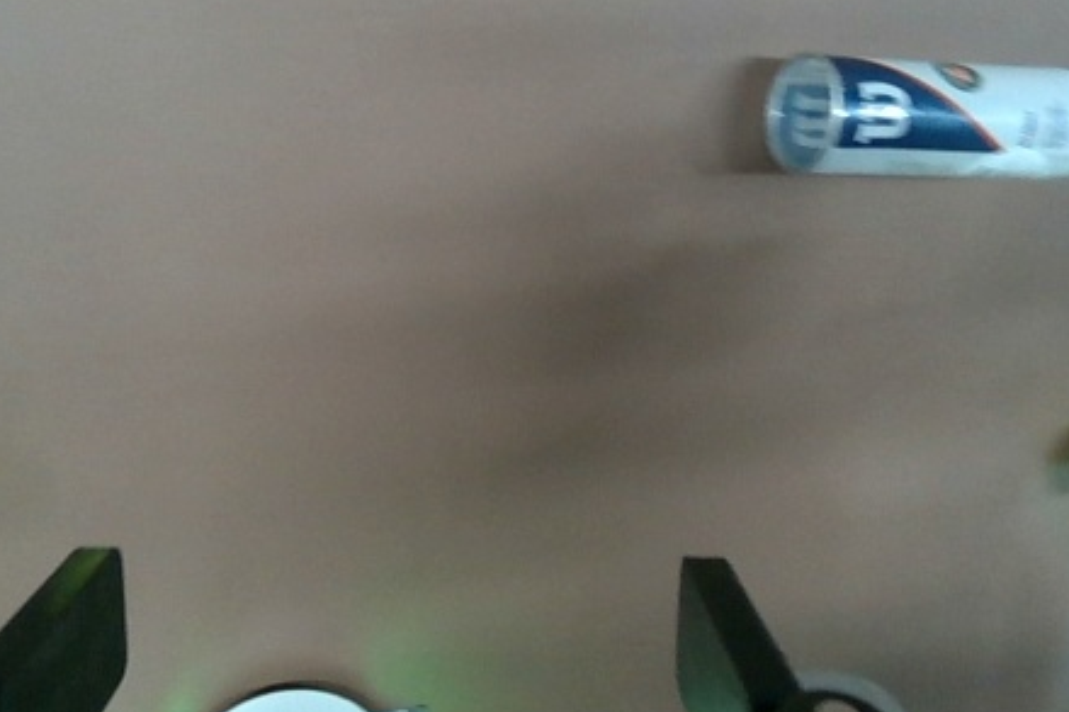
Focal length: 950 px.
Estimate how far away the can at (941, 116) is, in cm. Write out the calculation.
Physical span ≈ 6.9 cm
Endpoints: (939, 175), (943, 63)
Apparent span = √((943 - 939)² + (175 - 63)²) = 112 px
Depth = focal length · physical span / apparent span = 950 · 6.9 / 112 = 58.5 cm
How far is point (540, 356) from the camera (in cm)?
65.2
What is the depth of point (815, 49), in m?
0.619
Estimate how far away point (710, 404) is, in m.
0.692
